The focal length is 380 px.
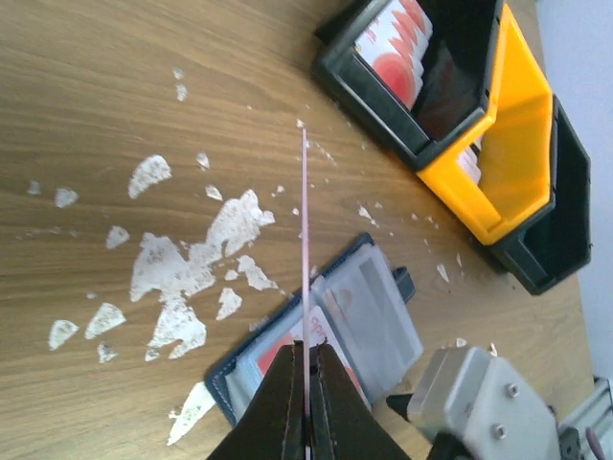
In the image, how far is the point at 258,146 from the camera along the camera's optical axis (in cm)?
23.6

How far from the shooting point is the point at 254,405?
0.209 feet

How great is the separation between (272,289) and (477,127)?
0.193 m

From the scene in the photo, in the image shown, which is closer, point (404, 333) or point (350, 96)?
point (350, 96)

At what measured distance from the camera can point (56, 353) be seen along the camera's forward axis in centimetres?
15.6

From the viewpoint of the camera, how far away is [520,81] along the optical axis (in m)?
0.380

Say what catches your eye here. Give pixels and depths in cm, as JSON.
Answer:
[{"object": "table", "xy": [86, 105], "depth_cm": 17.6}, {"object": "tray boxes", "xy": [508, 144], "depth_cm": 38.9}]

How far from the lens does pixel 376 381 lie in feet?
0.850

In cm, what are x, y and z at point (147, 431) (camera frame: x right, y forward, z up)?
(-7.4, 17.4, -9.2)

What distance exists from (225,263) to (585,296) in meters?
0.685

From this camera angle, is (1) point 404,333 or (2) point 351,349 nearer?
(2) point 351,349

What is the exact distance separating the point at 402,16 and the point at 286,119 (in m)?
0.167

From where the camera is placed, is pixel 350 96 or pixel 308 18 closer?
pixel 350 96

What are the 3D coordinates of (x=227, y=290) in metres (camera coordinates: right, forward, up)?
(-0.043, 0.210, -0.032)

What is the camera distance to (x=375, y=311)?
0.266 metres

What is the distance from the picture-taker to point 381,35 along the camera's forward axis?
0.298 m

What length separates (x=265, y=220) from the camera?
0.232 m

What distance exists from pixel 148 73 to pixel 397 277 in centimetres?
21.8
